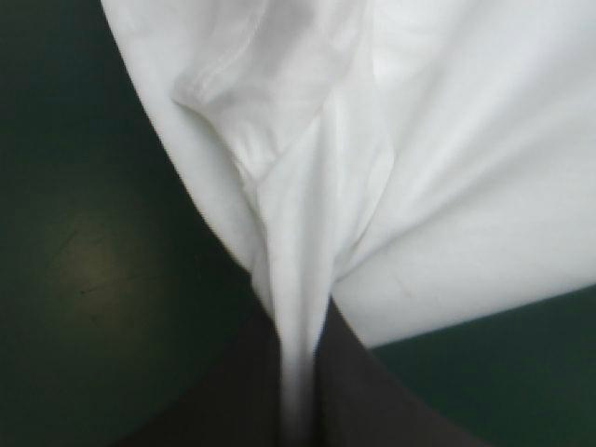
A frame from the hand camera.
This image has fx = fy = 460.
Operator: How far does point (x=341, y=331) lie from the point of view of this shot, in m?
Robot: 0.093
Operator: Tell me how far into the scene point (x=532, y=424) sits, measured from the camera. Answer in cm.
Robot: 21.9
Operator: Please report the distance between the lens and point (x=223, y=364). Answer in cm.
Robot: 8.1
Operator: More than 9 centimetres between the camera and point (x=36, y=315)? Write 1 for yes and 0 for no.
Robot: 1
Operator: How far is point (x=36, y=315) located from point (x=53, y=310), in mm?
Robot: 8
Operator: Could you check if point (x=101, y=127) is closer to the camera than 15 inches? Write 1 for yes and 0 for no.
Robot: 1
